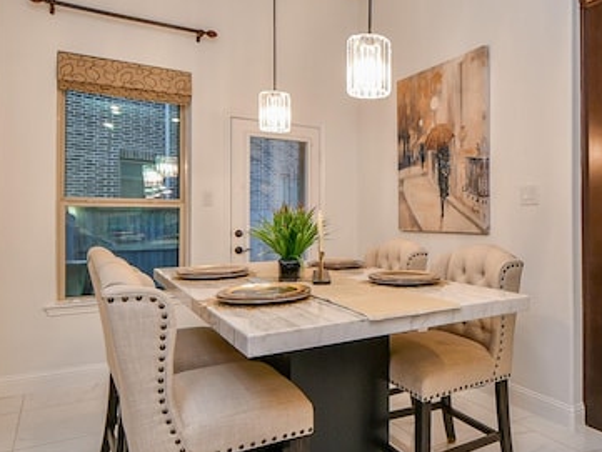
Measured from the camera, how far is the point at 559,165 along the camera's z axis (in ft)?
8.79

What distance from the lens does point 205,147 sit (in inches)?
168

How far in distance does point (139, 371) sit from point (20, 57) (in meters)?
3.07

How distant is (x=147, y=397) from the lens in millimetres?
1557

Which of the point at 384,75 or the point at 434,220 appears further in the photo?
the point at 434,220

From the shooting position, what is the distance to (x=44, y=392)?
12.4 ft

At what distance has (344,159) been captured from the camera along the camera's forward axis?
4.83m

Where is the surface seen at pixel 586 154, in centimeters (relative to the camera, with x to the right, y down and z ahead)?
(164, -41, 260)

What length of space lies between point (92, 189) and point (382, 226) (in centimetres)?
232

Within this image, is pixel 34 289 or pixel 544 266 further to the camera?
pixel 34 289

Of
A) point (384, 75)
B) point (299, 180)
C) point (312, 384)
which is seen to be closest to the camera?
point (312, 384)

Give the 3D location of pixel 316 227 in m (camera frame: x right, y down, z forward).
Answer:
(0.09, 0.01, 2.44)

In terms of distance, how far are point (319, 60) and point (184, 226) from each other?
195cm

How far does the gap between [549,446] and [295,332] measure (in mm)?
1802

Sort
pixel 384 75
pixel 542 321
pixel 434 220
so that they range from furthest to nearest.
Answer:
pixel 434 220, pixel 542 321, pixel 384 75

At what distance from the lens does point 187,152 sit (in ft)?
13.9

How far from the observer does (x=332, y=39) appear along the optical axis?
475 cm

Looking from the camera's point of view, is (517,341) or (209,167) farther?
(209,167)

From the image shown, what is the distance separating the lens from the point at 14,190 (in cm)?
377

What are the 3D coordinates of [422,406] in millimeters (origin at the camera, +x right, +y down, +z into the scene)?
(491, 716, 1943)

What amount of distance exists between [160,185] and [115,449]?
2394mm

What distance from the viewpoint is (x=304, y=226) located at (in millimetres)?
2565

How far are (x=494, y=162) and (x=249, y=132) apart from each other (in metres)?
2.16
